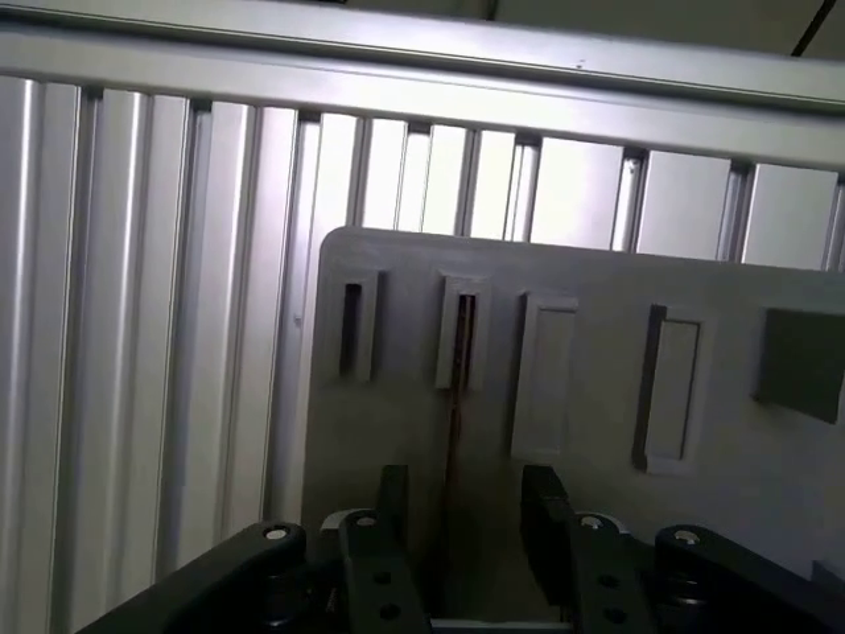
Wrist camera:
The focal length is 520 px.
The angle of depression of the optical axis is 86 degrees.
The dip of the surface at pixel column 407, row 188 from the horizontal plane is 0 degrees.
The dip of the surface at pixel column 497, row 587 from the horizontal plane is 1 degree.
